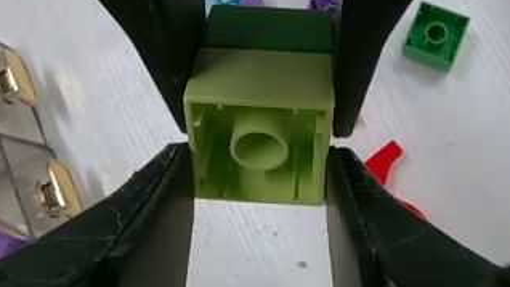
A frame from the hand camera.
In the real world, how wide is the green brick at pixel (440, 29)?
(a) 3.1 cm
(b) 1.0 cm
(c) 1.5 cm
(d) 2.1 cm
a
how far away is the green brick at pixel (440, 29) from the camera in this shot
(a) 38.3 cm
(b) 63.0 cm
a
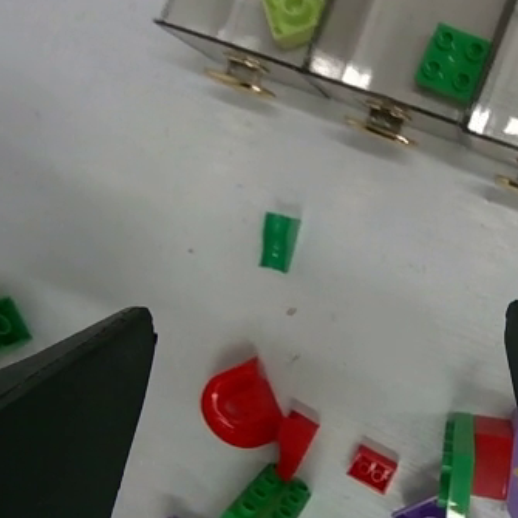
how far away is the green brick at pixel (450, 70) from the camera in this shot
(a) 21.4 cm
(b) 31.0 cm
b
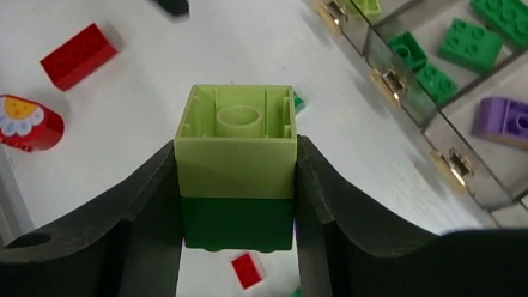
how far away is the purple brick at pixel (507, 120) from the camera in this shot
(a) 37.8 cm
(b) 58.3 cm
a
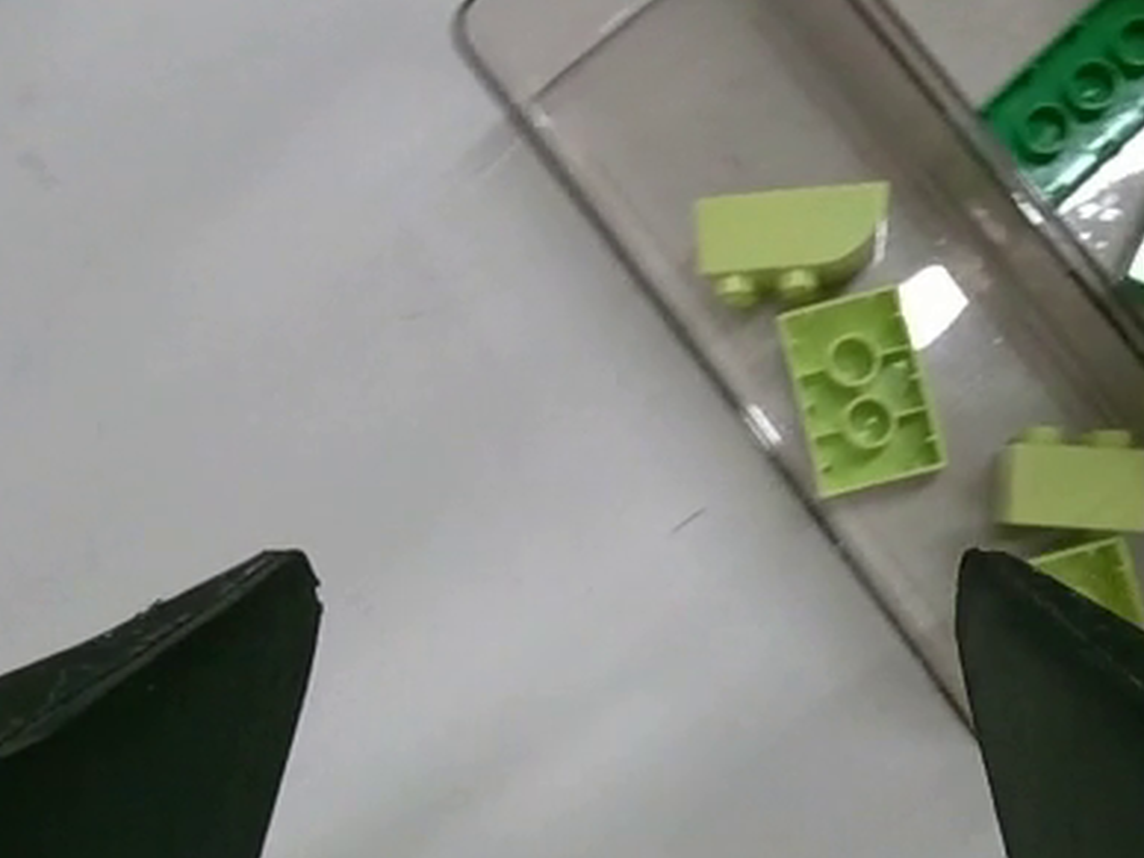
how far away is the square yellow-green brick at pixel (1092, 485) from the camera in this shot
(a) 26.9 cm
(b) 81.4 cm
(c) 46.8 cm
a
